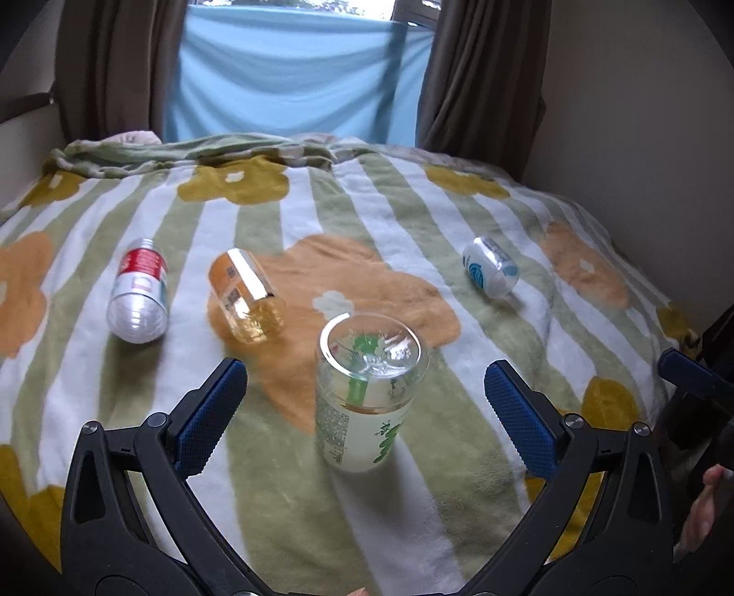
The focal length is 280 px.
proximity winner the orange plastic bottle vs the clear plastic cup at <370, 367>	The clear plastic cup.
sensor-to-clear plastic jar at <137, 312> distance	8 inches.
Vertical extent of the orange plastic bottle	2 inches.
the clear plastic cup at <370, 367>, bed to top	4 inches.
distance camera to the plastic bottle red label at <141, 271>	8 inches.
